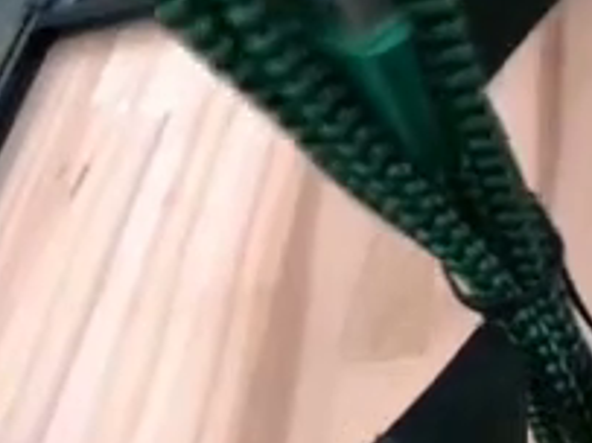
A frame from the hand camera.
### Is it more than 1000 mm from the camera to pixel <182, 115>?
no

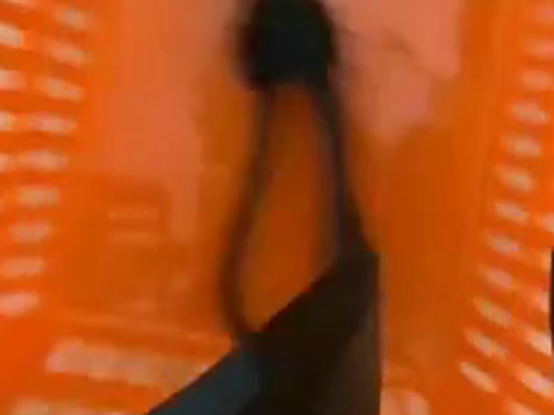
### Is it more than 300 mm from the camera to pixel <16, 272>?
no

